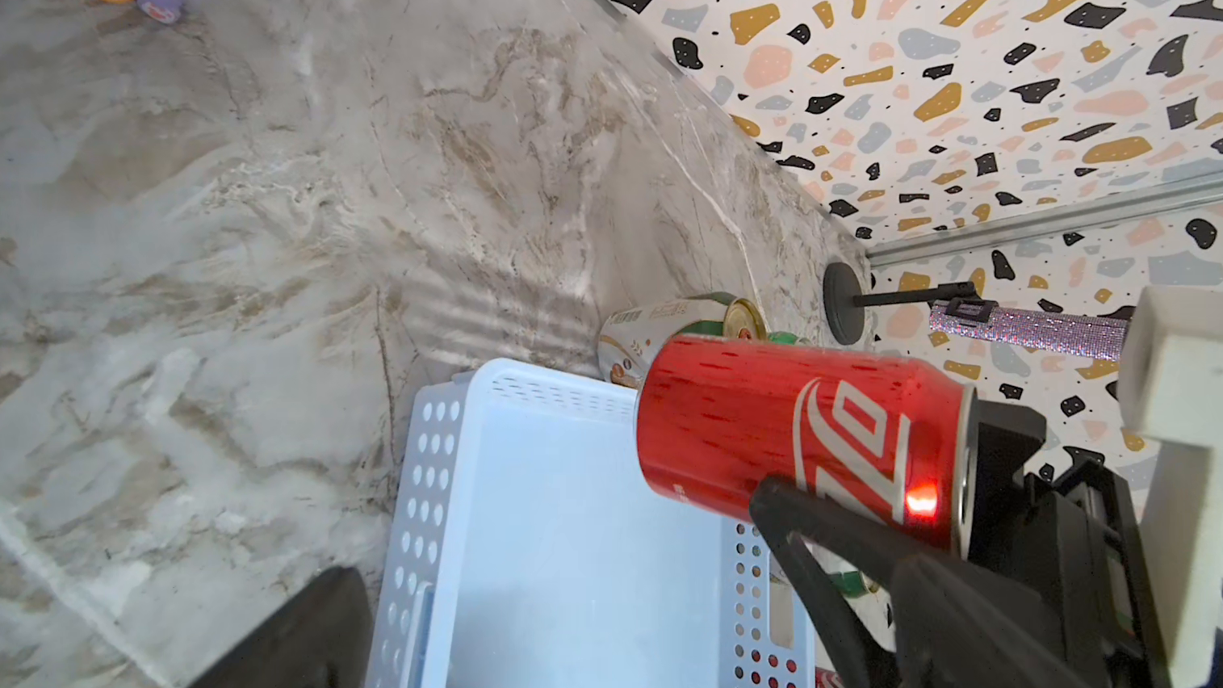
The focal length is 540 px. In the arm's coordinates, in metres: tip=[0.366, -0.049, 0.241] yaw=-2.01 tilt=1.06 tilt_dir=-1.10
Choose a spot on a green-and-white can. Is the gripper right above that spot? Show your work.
Green-and-white can: pixel (721, 316)
Spot straight below the gripper: (251, 508)
Offset right in the picture ~ 0.212 m
Offset up in the picture ~ 0.101 m
Picture right, in the arm's axes = (cos(yaw), sin(yaw)) = (cos(-2.01), sin(-2.01)) = (-0.425, -0.905)
Picture up, in the arm's axes = (-sin(yaw), cos(yaw)) = (0.905, -0.425)
Move = offset right * picture right + offset up * picture up = 0.212 * (-0.425, -0.905) + 0.101 * (0.905, -0.425) = (0.001, -0.235) m
Goal = tip + move = (0.366, -0.049) + (0.001, -0.235) = (0.367, -0.284) m
Length of the move = sqrt(0.001**2 + (-0.235)**2) = 0.235 m
Lined up (within 0.02 m)? 0.235 >= 0.02, so no
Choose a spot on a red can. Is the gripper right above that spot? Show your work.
Red can: pixel (850, 424)
Spot straight below the gripper: (251, 508)
Offset right in the picture ~ 0.092 m
Offset up in the picture ~ 0.030 m
Picture right, in the arm's axes = (cos(yaw), sin(yaw)) = (cos(-2.01), sin(-2.01)) = (-0.425, -0.905)
Picture up, in the arm's axes = (-sin(yaw), cos(yaw)) = (0.905, -0.425)
Move = offset right * picture right + offset up * picture up = 0.092 * (-0.425, -0.905) + 0.030 * (0.905, -0.425) = (-0.012, -0.096) m
Goal = tip + move = (0.366, -0.049) + (-0.012, -0.096) = (0.354, -0.145) m
Length of the move = sqrt((-0.012)**2 + (-0.096)**2) = 0.097 m
Lined up (within 0.02 m)? 0.097 >= 0.02, so no
